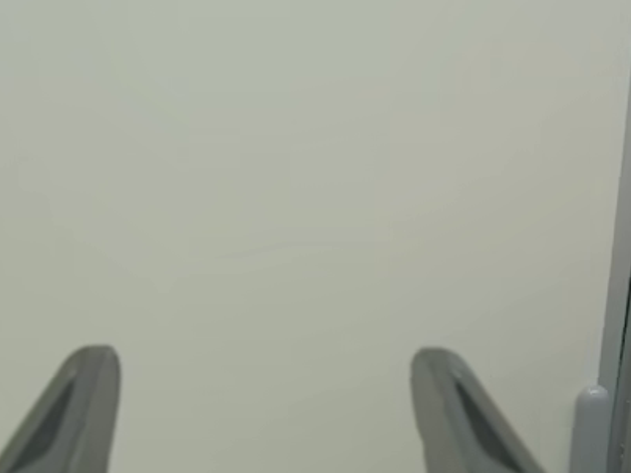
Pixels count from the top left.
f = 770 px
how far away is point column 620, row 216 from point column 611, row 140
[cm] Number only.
8.2
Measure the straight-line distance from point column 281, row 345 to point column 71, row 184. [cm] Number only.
24.5
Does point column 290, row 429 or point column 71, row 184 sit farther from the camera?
point column 290, row 429
